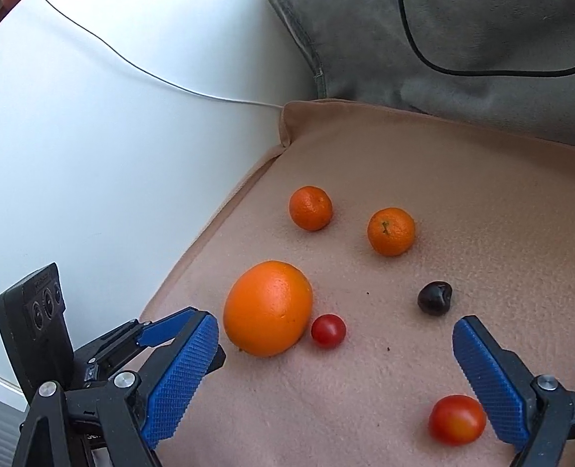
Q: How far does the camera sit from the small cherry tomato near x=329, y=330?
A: 20.7 cm.
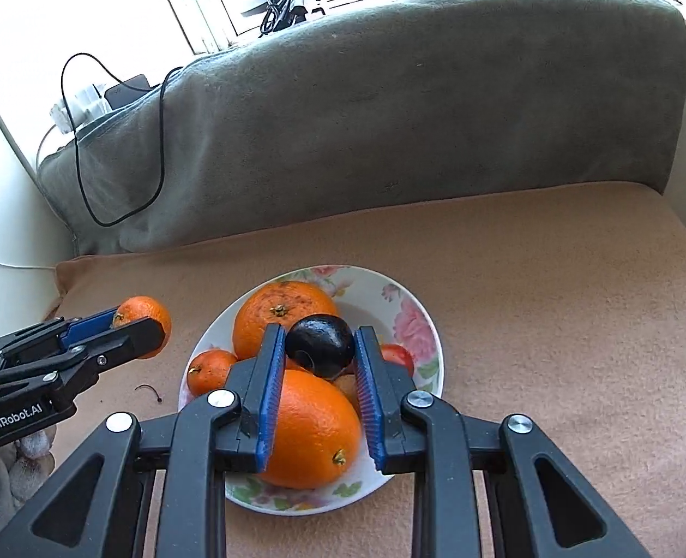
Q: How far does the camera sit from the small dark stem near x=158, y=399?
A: 25.1 cm.
